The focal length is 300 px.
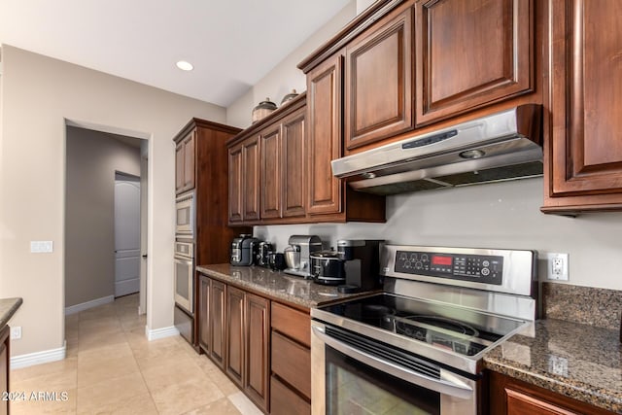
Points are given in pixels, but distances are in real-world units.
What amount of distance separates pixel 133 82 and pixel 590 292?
4.36 meters

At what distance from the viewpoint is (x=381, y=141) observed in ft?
5.21

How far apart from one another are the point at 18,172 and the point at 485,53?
3.89 meters

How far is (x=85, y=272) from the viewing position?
190 inches

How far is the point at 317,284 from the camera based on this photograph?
2039 millimetres

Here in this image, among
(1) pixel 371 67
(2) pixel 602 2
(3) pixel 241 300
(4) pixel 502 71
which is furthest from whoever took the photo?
(3) pixel 241 300

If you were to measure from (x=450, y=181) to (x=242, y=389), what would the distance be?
2.07 m

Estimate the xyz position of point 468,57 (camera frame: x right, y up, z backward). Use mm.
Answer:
(642, 608, -1221)

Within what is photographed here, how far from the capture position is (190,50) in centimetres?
289

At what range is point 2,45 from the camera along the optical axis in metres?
2.85

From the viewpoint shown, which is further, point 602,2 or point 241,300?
point 241,300

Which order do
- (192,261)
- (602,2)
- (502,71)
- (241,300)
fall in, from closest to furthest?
(602,2) → (502,71) → (241,300) → (192,261)

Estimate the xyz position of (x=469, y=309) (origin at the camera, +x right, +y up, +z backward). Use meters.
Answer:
(0.77, -0.49, -1.46)

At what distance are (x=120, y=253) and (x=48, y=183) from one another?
3009mm

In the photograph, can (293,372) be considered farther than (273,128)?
No

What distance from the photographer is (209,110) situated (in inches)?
162

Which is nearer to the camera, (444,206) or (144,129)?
(444,206)

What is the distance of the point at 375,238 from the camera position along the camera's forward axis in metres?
2.06

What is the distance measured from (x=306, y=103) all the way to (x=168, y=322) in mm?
3094

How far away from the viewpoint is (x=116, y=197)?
5660mm

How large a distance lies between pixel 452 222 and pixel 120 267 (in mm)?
6016

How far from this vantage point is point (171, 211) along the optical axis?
3.72 m

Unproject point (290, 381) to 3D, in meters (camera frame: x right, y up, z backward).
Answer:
(-0.12, -1.00, -1.73)
